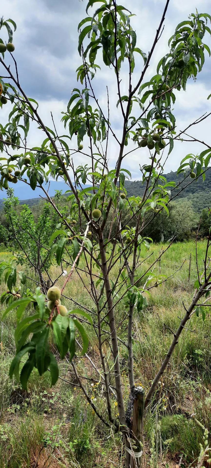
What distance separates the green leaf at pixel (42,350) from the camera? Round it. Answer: 68 centimeters
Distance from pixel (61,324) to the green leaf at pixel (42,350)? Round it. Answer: 8 centimeters
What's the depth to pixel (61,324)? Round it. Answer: 69 centimeters
